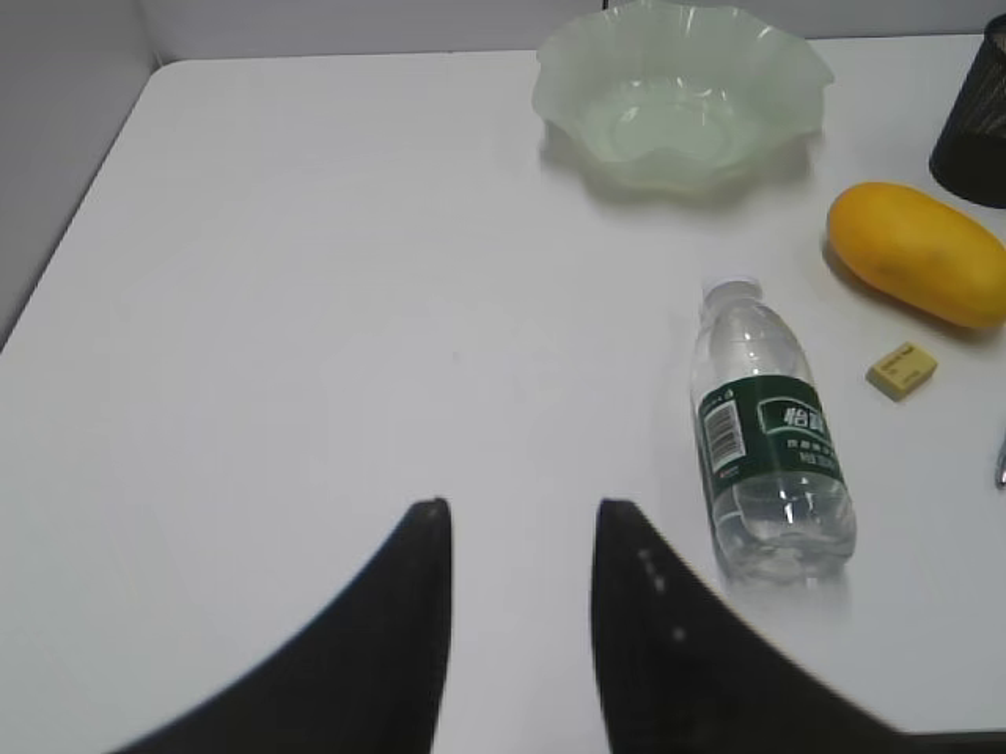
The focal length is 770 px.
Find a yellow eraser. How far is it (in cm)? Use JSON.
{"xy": [906, 368], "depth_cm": 43.2}
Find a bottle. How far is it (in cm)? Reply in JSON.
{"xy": [780, 503], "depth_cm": 33.8}
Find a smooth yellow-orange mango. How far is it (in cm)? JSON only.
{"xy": [914, 247], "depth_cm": 44.9}
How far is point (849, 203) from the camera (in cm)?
48.2
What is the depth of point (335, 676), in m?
0.07
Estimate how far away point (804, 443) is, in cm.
35.0
